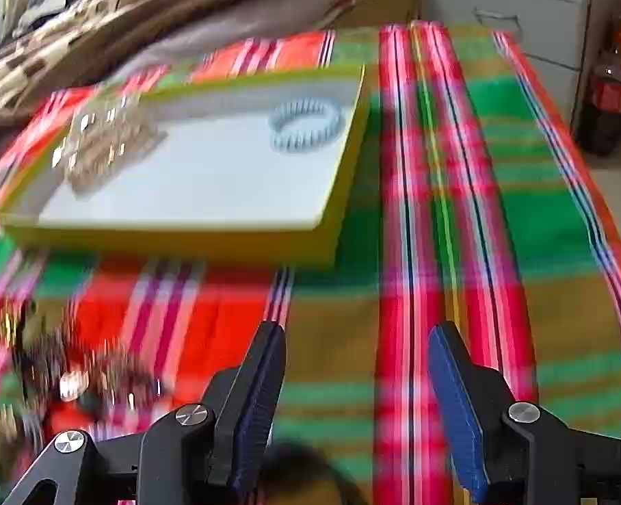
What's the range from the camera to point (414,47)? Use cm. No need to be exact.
It's roughly 33 centimeters from the lens.

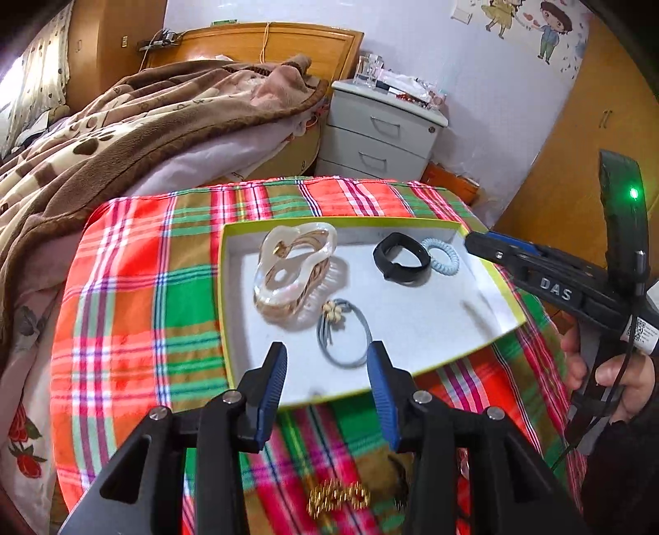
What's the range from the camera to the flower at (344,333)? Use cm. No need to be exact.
It's roughly 19 centimeters from the lens.

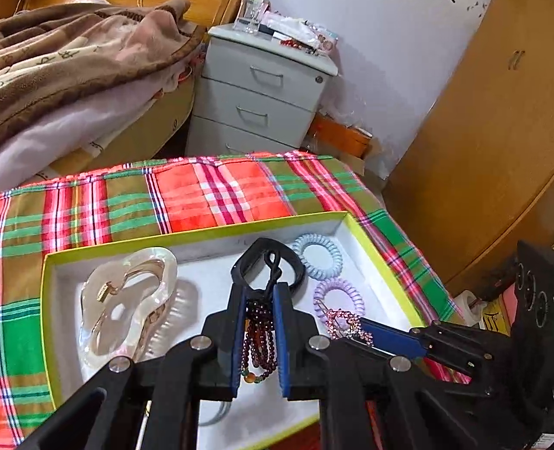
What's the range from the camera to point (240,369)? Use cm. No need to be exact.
It's roughly 8 centimeters from the lens.

